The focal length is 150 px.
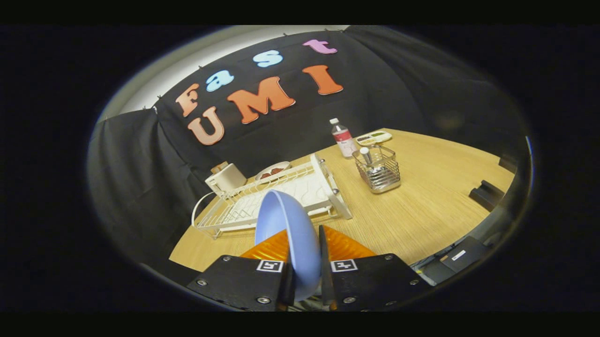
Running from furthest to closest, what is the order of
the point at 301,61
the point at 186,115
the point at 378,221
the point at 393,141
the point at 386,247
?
1. the point at 186,115
2. the point at 301,61
3. the point at 393,141
4. the point at 378,221
5. the point at 386,247

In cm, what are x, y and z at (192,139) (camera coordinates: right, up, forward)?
(-79.4, 29.3, 86.8)

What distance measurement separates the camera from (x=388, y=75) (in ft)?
2.064

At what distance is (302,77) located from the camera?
692mm

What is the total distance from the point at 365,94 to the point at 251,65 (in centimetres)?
70.4

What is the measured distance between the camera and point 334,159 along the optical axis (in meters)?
0.641

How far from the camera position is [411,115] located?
0.741 meters

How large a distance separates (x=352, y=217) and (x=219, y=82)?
3.524 ft

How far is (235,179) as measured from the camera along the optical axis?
2.487ft

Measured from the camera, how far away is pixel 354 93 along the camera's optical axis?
0.723 metres

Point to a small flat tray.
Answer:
[373,137]

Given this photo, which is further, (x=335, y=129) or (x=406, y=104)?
(x=406, y=104)

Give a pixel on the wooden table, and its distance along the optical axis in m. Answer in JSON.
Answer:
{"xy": [422, 206], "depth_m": 0.206}

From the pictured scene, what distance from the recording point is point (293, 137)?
2.842ft

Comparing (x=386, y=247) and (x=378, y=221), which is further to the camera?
(x=378, y=221)

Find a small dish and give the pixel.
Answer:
(273, 171)

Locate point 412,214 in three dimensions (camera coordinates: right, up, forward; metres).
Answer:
(0.187, -0.078, 0.204)

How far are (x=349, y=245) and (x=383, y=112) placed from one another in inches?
36.98

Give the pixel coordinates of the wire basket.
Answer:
[378, 171]

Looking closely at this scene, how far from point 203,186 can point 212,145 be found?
40.0cm

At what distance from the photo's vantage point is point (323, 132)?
0.843m

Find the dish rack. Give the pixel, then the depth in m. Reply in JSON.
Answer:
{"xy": [301, 192], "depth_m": 0.437}
